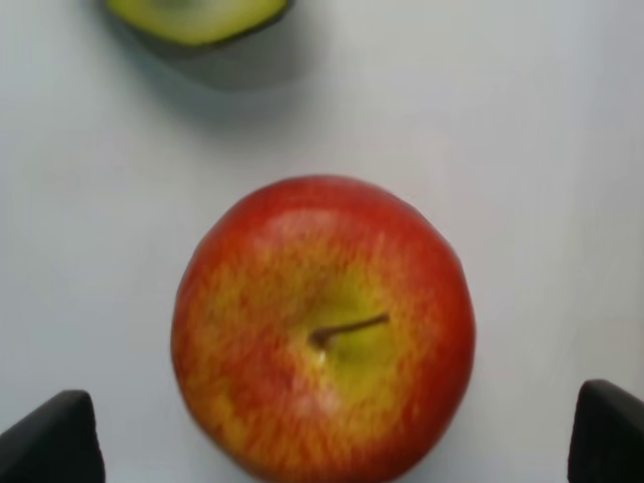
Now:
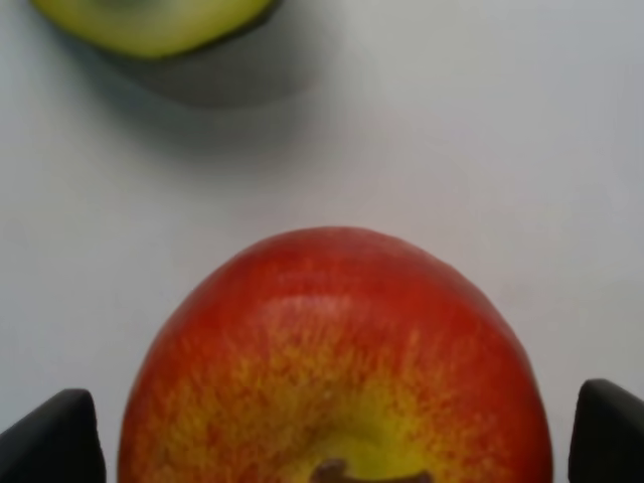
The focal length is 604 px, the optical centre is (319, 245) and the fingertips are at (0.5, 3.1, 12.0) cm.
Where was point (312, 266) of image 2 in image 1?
[313, 190]
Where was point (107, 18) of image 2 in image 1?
[160, 14]
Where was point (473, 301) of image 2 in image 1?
[420, 219]
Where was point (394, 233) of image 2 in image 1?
[368, 180]
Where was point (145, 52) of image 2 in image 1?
[188, 40]
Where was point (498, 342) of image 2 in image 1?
[437, 245]
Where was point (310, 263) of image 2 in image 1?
[311, 188]
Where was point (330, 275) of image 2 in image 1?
[325, 195]
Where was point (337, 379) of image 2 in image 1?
[329, 264]
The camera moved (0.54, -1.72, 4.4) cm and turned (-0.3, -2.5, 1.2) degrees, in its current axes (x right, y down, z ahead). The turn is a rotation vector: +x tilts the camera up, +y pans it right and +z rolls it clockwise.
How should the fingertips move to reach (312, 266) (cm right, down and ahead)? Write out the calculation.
In image 1: (313, 190)
Lens distortion: small
Corrected for the turn = (313, 190) rotated by (0.3, 2.5, -1.2) degrees = (338, 187)
Shift in y = 187 - 266 = -79 px
Pixels from centre = 187 - 245 = -58 px
Depth = (focal length * move down - pixels from centre * move ahead) / shift = (604 * (-1.72) - (-58) * 4.4) / (-79) = (-1038.88 - (-255.2)) / (-79) = -783.68 / (-79) = 9.9 cm
Right of the camera = (x - centre x) * depth / focal length = (312 - 319) * 9.9 / 604 = -0.1 cm
Down from the camera = (y - centre y) * depth / focal length = (266 - 245) * 9.9 / 604 = 0.3 cm
From the fingertips = (right, down, depth) - fingertips = (-0.1, 0.3, 9.9) - (0.5, 3.1, 12.0) = (-0.6, -2.8, -2.1) cm
Is that point where the fingertips would close? no
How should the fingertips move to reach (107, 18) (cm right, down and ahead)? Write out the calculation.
In image 1: (160, 14)
Lens distortion: small
Corrected for the turn = (160, 14) rotated by (0.3, 2.5, -1.2) degrees = (183, 16)
Shift in x = 183 - 107 = 76 px
Pixels from centre = 183 - 319 = -136 px
Depth = (focal length * move right - pixels from centre * move ahead) / shift = (604 * 0.54 - (-136) * 4.4) / 76 = (326.16 - (-598.4)) / 76 = 924.56 / 76 = 12.2 cm
Right of the camera = (x - centre x) * depth / focal length = (107 - 319) * 12.2 / 604 = -4.3 cm
Down from the camera = (y - centre y) * depth / focal length = (18 - 245) * 12.2 / 604 = -4.6 cm
From the fingertips = (right, down, depth) - fingertips = (-4.3, -4.6, 12.2) - (0.5, 3.1, 12.0) = (-4.8, -7.7, 0.2) cm
Is that point where the fingertips would close? no
